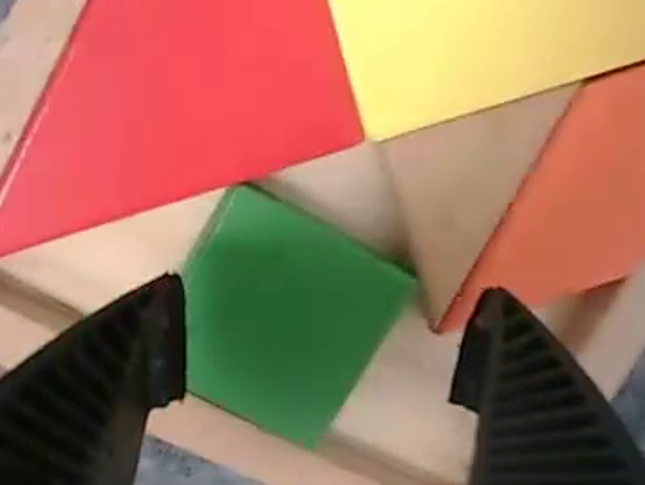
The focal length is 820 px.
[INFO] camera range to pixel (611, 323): 0.162 meters
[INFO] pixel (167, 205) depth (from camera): 0.145 meters
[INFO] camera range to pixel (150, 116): 0.139 meters
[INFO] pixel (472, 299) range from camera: 0.153 meters
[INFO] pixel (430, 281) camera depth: 0.152 meters
